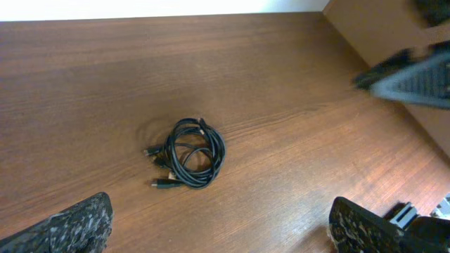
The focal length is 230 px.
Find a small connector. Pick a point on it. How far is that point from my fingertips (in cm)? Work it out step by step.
Where the fingertips would meet: pixel (223, 207), depth ≈ 9.5 cm
Small connector: pixel (163, 183), depth ≈ 41.4 cm
Ahead = object depth − fingertip depth = 41.4 − 9.5 = 31.9 cm
Right of the fingertips ≈ -11.1 cm
Down from the fingertips ≈ 7.0 cm
Total distance = √(ahead² + right² + down²) = √(31.9² + (-11.1)² + 7.0²) = 34.5 cm
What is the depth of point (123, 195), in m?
0.393
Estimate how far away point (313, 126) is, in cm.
62.8
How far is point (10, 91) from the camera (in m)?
0.416
